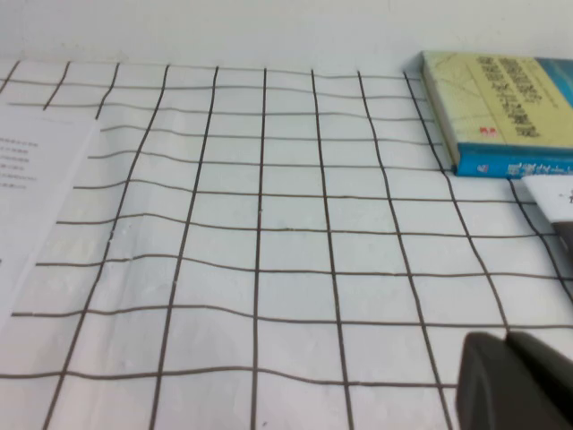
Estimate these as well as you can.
For the spot at (526, 161) and the spot at (222, 74), which is farther from the camera?
the spot at (222, 74)
For the spot at (236, 304) and the spot at (198, 42), which is farther from the camera?
the spot at (198, 42)
For the spot at (466, 116) and the spot at (490, 226), which is farther from the camera?
the spot at (466, 116)
Measure the straight-line distance from the spot at (198, 42) to the spot at (222, 74).
0.037 m
